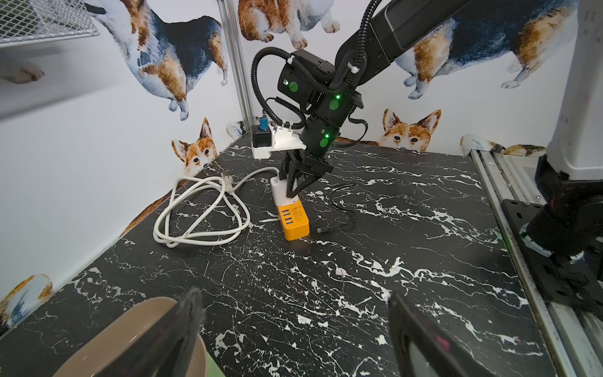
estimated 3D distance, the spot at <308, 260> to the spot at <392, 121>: 491 mm.
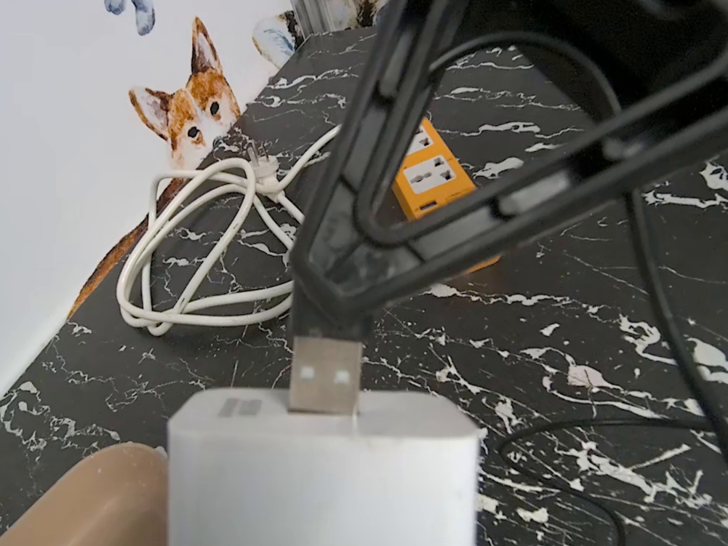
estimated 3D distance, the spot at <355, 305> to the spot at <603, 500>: 235 mm.
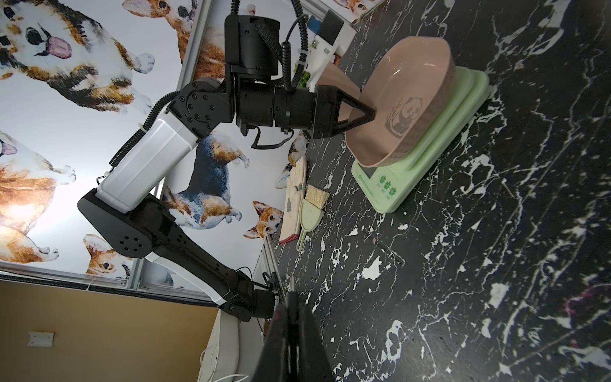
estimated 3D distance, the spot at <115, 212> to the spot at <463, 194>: 456 mm.
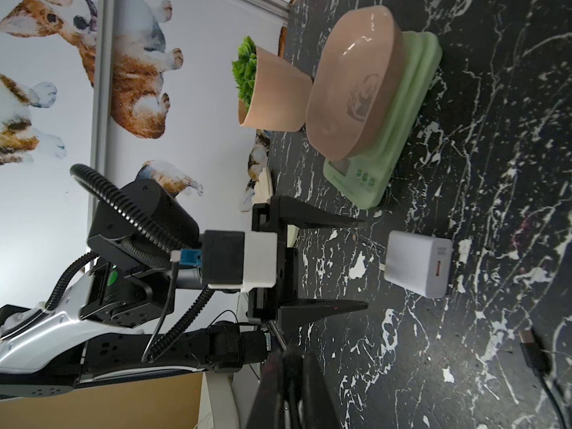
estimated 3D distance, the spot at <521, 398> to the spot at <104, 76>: 864 mm.
